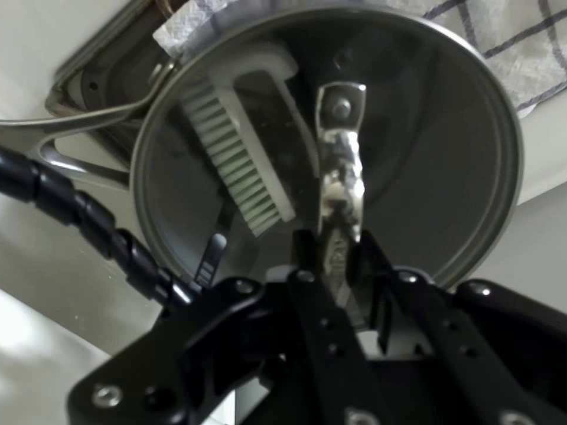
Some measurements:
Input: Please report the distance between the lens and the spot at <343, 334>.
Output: Roughly 9.5 cm.
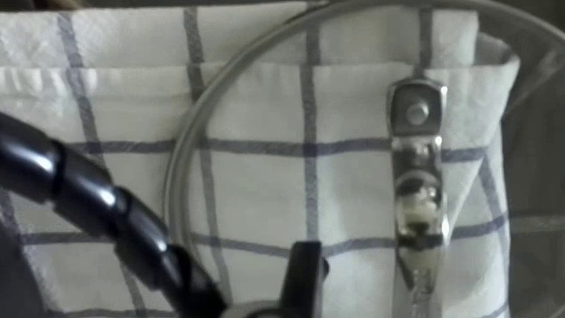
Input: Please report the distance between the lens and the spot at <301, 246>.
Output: Roughly 15.3 cm.
